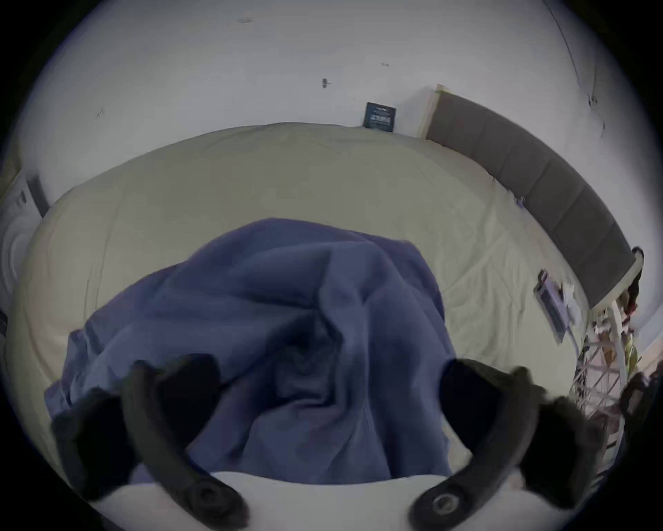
Point (426, 199) and point (481, 288): which of them is farther from the lens? Reply in plain English. Answer: That's point (426, 199).
What is the depth value of point (462, 174)? Use inches. Reply in plain English. Answer: Roughly 19.7 inches.
Find the distance between point (352, 128) and point (462, 174). Use inches. Reply in plain English. Answer: Roughly 18.0 inches in a straight line.
Point (311, 204) — depth? Use inches. Reply in plain English. Answer: Close to 10.2 inches.
What depth does the camera see point (352, 128) at? Use inches. Reply in plain English. Answer: It's 26.0 inches away.
How far does point (168, 198) lie from the point of view of this shot? Use inches. Reply in plain English. Answer: Its depth is about 9.0 inches.
How far away does point (171, 211) sit from the point where this was shot? Use inches. Reply in plain English. Answer: Roughly 8.3 inches from the viewpoint.
